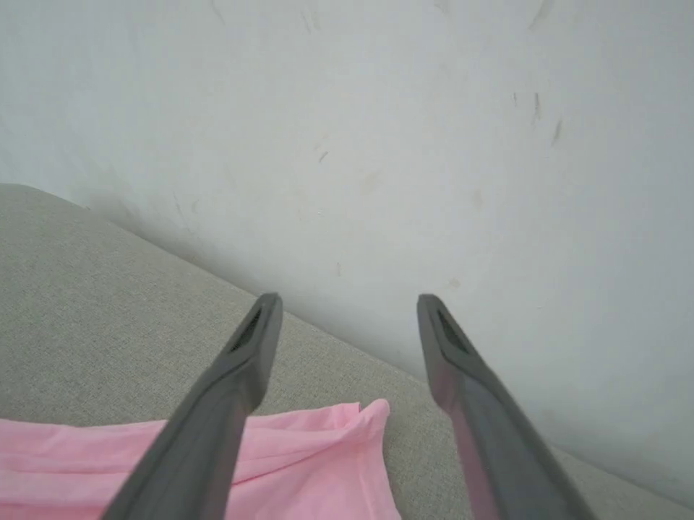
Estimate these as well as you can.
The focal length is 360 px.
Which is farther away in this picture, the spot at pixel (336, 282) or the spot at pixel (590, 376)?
Of the spot at pixel (336, 282) and the spot at pixel (590, 376), the more remote from the camera is the spot at pixel (336, 282).
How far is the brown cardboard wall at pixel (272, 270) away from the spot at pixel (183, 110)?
I can't answer that: there isn't a brown cardboard wall in the photo.
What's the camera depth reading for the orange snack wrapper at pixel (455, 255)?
I can't see the orange snack wrapper here.
